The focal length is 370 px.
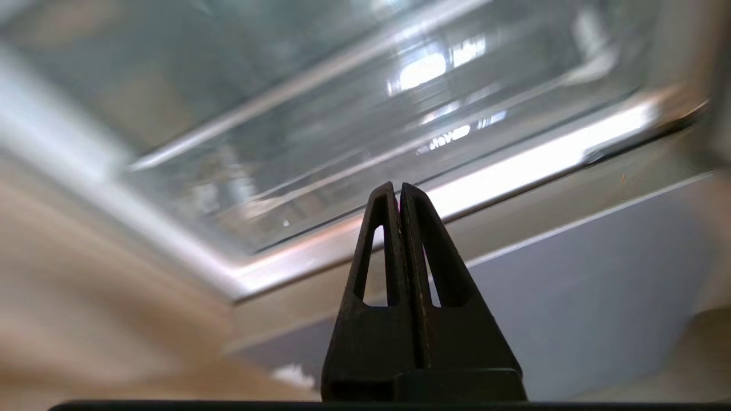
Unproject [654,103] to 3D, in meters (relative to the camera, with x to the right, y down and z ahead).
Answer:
(0.270, -0.096, 0.341)

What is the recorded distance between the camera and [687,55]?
300 millimetres

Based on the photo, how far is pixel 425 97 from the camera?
0.338m

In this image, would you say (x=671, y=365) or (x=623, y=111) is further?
(x=671, y=365)

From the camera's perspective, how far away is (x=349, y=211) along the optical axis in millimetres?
416

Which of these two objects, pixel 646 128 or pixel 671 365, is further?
pixel 671 365

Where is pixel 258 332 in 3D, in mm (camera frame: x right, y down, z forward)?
(-123, 145, 426)

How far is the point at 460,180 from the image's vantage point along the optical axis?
0.387 m

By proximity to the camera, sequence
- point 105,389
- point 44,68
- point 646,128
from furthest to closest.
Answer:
point 105,389 > point 646,128 > point 44,68

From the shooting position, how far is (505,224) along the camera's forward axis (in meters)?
0.388

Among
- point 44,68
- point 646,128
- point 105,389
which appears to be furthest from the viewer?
point 105,389

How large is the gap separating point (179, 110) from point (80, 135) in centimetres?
8.3

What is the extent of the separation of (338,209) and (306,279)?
0.318ft

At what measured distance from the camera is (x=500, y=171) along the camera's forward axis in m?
0.384

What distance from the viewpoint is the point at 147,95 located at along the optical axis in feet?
0.944

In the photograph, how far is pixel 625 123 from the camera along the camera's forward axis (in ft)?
1.171

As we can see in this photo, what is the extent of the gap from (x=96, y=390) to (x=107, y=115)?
571 millimetres

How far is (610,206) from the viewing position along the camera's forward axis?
0.352 m

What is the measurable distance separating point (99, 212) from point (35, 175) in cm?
5.5

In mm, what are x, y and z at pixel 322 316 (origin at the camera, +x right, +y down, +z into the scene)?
(-46, 121, 407)

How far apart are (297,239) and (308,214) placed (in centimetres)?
3.3

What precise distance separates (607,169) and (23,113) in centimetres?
51.3

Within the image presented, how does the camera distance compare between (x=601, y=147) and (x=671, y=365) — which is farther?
(x=671, y=365)
